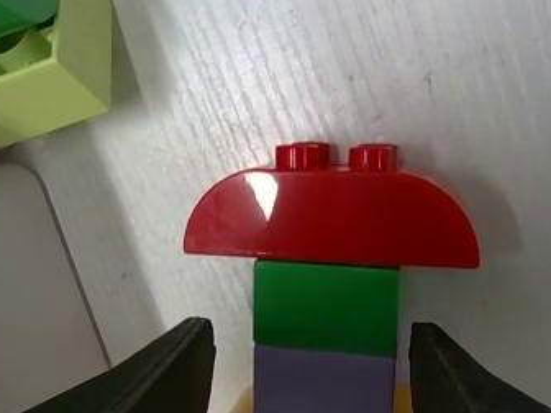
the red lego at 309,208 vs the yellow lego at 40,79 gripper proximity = the red lego
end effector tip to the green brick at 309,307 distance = 0.5 inches
